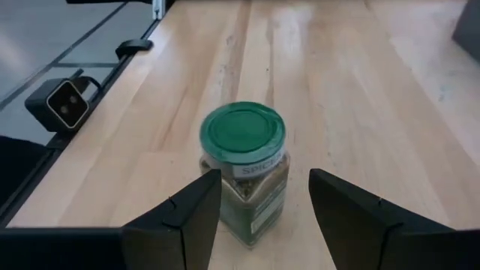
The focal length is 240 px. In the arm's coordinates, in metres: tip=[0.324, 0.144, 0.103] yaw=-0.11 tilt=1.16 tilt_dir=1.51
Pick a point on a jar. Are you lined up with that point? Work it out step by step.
Jar: at (244, 171)
Where the gripper would land if it went straight down: (269, 259)
Offset right in the image: about -0.010 m
Offset up in the image: about 0.007 m
Image right, in the arm's axes = (cos(yaw), sin(yaw)) = (cos(-0.11), sin(-0.11)) = (0.994, -0.110)
Image up, in the arm's axes = (-sin(yaw), cos(yaw)) = (0.110, 0.994)
Move = offset right * image right + offset up * image up = -0.010 * (0.994, -0.110) + 0.007 * (0.110, 0.994) = (-0.009, 0.008) m
Target = tip + move = (0.324, 0.144) + (-0.009, 0.008) = (0.315, 0.152) m
Length of the move = sqrt((-0.009)^2 + 0.008^2) = 0.012 m
Lined up (within 0.02 m)? 0.012 < 0.02, so yes
